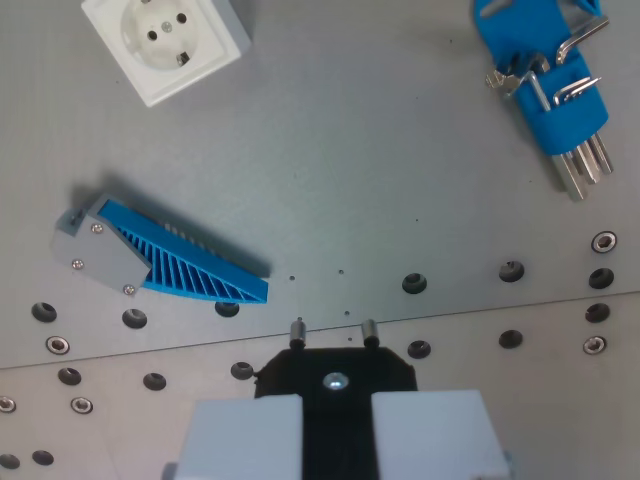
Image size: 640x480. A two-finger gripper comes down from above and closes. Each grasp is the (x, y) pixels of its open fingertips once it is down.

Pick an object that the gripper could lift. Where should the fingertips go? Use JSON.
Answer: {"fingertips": [[146, 291], [187, 224]]}

